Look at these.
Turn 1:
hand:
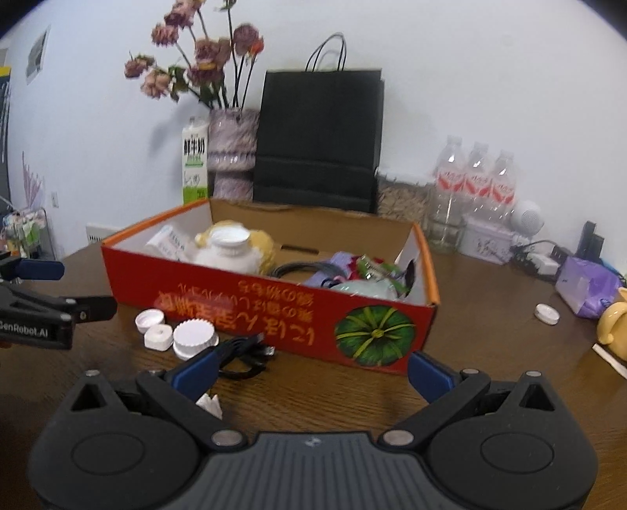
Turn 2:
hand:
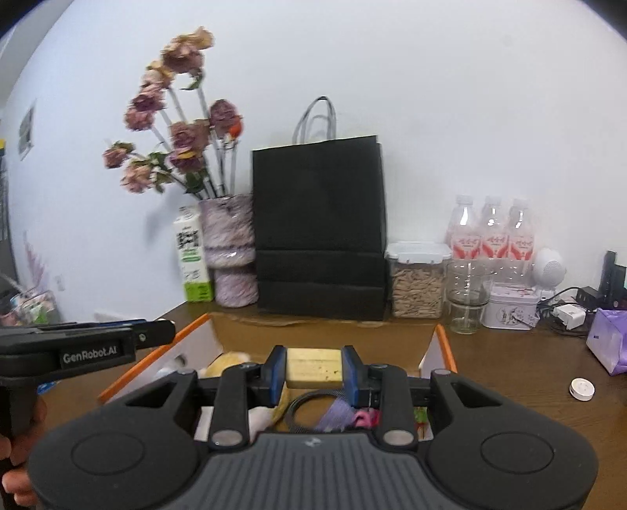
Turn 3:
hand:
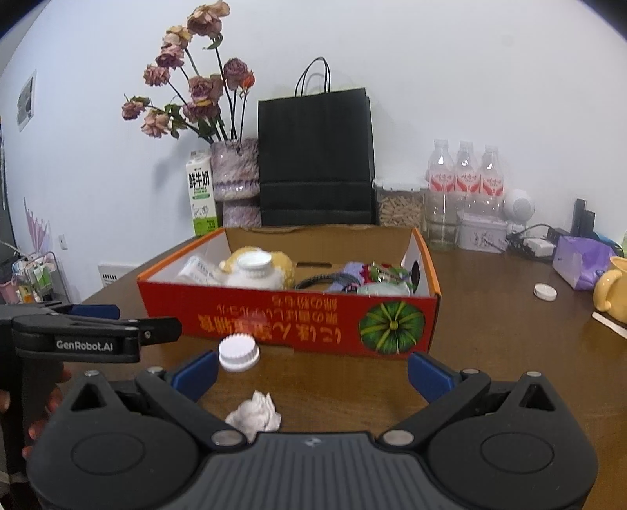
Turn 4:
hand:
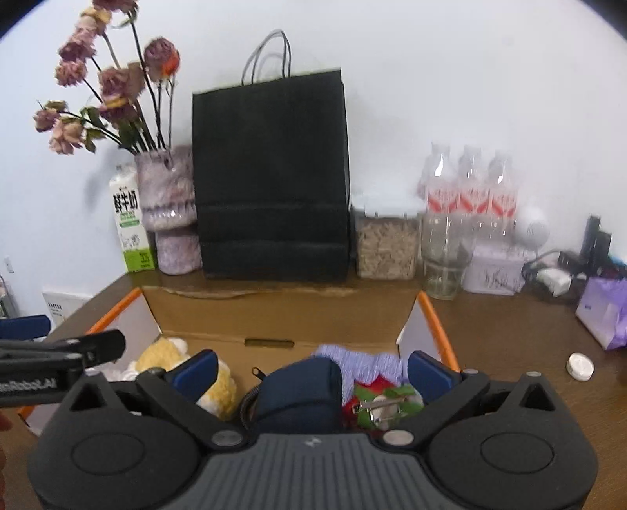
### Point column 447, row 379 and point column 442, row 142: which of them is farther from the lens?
point column 442, row 142

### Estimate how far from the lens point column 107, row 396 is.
approximately 6.2 centimetres

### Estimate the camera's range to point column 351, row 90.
approximately 43.1 centimetres

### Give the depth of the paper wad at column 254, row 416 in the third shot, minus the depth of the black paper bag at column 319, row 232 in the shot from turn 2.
-33.7 centimetres

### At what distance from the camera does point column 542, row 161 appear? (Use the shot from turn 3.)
approximately 51.1 centimetres

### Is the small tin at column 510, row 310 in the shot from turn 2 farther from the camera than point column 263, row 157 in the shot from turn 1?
no

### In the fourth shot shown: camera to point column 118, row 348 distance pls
approximately 14.2 centimetres

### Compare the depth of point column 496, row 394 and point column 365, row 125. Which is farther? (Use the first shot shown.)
point column 365, row 125

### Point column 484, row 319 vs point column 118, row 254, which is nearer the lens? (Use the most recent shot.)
point column 484, row 319

